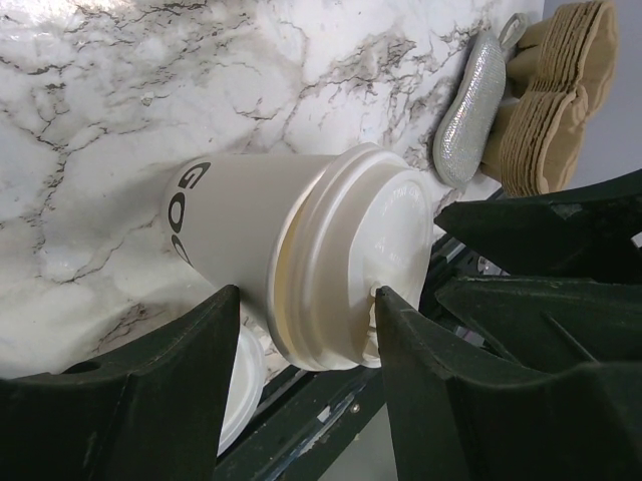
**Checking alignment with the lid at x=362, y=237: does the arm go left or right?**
From what I can see, right.

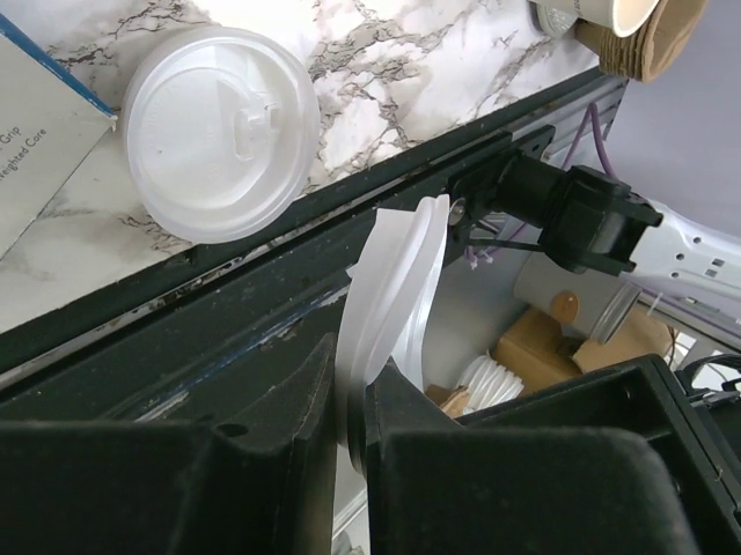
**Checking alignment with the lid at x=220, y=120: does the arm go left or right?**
From what I can see, left.

